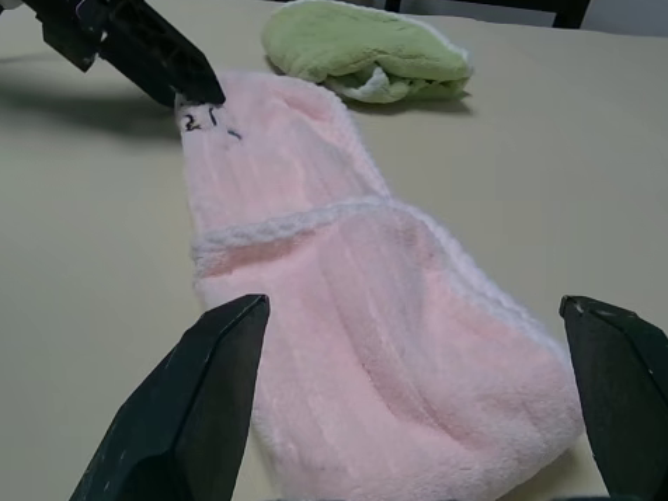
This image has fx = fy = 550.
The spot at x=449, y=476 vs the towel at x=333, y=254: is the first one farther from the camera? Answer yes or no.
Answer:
no
